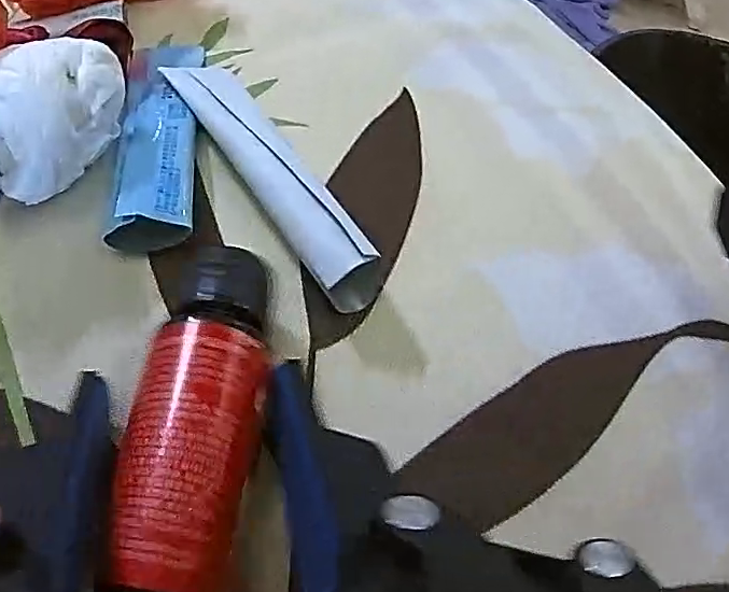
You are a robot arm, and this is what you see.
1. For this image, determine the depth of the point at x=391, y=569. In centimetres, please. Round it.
8 centimetres
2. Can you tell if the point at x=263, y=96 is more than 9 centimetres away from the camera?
yes
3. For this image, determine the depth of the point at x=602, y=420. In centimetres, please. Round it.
14 centimetres
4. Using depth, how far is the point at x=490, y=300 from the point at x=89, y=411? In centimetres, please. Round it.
9 centimetres
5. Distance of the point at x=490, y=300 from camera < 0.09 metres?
no
